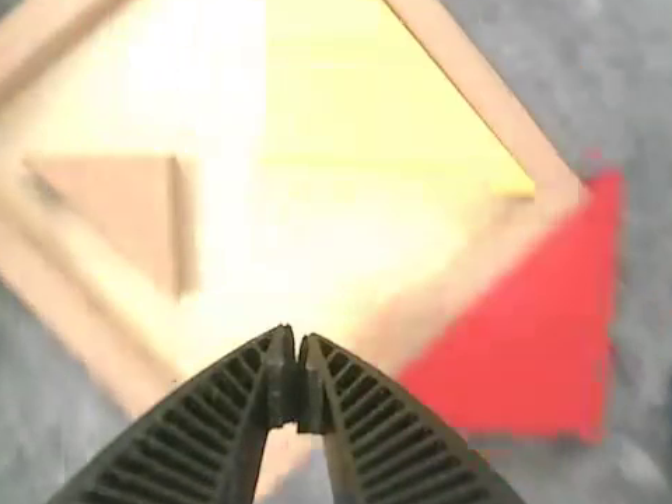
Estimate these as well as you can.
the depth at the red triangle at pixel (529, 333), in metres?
approx. 0.164 m
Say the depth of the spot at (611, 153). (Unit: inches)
approx. 6.7 in
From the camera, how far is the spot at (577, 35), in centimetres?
approx. 16.7 cm
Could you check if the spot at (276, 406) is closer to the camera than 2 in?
no
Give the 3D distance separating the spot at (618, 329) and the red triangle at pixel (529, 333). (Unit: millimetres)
approx. 27 mm
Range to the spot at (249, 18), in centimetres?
approx. 15.9 cm
